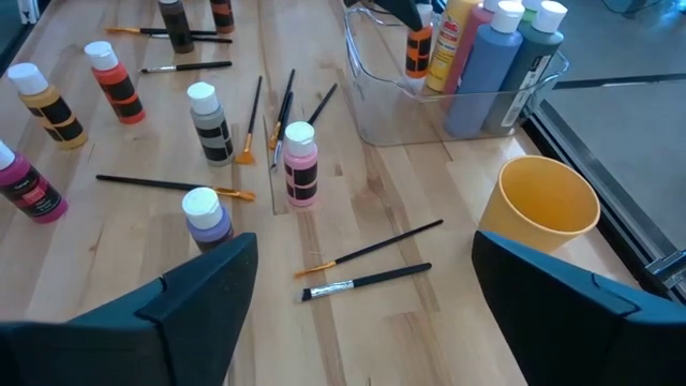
1. If the camera pans steadily, which direction, right or left, makes the purple bottle at 208,221 drop out of view soonest?
right
2. First claim: the red bottle at 110,73 is closer to the camera than the purple bottle at 208,221. Second claim: the purple bottle at 208,221 is closer to the camera than the red bottle at 110,73. Which should be accepted, the second claim or the first claim?
the second claim
3. If the wrist camera rolled 180 degrees about its lens axis, on which side of the purple bottle at 208,221 would the cup appear, right or left?
left
4. Of the magenta bottle at 27,189 or the cup, which would a left-moving sweep hit last?
the magenta bottle
5. Suppose the picture is drawn on a screen starting at its top row. Which shows up first, the red bottle at 110,73 or the cup?
the red bottle
6. To put a marker next to the pink bottle at 301,146 on the side farthest from the red bottle at 110,73, should it go on the right or left of the pink bottle at 301,146 in the photo?
right
